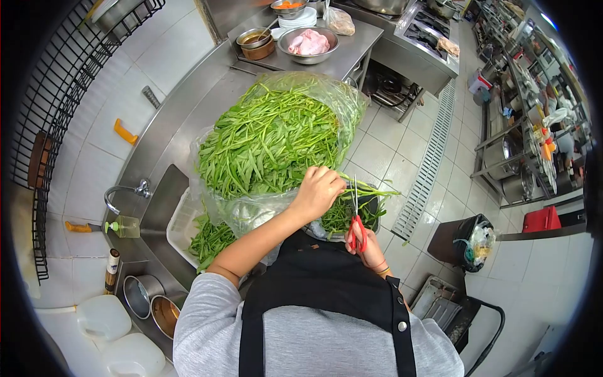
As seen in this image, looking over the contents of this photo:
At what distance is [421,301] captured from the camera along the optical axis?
3.452 ft

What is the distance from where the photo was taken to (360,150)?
1.471m

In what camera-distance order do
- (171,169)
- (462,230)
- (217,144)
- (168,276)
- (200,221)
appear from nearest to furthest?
(217,144) < (168,276) < (171,169) < (200,221) < (462,230)

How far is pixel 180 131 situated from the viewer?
2.150ft

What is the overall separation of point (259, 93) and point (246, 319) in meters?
0.595

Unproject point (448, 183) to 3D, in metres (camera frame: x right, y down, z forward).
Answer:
(1.292, -0.048, 1.403)

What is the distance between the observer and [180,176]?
718mm

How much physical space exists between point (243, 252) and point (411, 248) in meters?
1.384

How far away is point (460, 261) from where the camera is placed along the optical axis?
2.780ft

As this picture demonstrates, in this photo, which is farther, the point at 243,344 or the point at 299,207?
the point at 299,207

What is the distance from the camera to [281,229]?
14.51 inches

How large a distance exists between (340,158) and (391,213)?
0.996 metres

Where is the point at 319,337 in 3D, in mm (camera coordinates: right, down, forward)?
(15, 170, 173)

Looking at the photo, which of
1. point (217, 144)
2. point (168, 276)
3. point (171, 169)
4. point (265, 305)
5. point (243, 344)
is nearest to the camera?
point (243, 344)

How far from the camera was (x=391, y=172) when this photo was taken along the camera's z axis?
1447 mm

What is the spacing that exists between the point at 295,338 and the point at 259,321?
1.97 inches

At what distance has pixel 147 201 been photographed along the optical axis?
1.987 ft

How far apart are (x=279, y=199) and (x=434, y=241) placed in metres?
1.357

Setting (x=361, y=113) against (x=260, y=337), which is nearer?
(x=260, y=337)

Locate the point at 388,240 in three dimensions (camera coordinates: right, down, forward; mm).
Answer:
(632, 388, 1334)

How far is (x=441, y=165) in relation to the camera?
1438 millimetres

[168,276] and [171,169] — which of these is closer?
[168,276]

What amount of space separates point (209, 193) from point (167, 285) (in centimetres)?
43.6
